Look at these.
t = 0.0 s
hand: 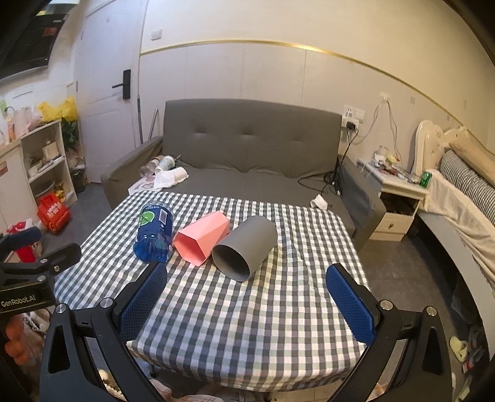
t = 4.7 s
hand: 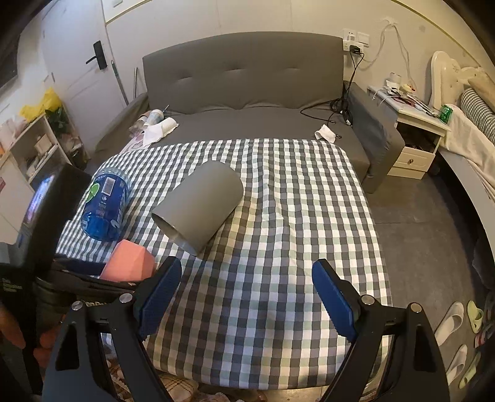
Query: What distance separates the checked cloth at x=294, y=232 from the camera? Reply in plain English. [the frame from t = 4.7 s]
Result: Maybe 22.7 cm.
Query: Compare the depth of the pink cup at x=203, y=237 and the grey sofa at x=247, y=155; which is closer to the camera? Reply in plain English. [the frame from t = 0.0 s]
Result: The closer one is the pink cup.
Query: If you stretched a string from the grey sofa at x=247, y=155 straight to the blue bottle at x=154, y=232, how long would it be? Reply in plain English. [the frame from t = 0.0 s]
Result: The distance is about 95.0 cm.
